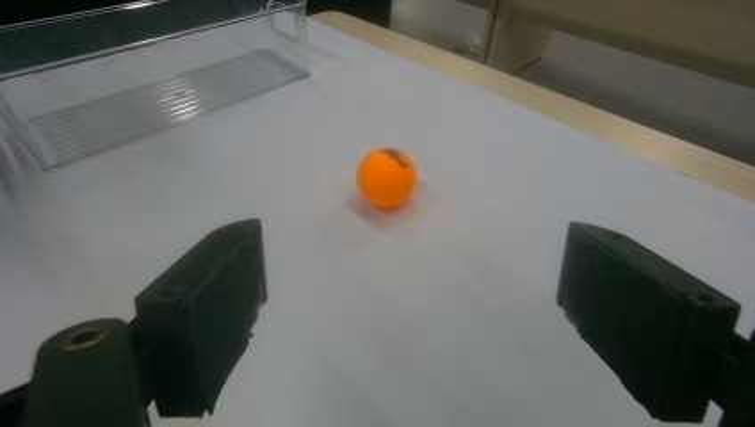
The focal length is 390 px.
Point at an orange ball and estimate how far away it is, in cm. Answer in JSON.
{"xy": [387, 175], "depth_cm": 24.6}
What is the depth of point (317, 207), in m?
0.273
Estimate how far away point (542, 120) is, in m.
0.368
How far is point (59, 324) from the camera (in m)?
0.199
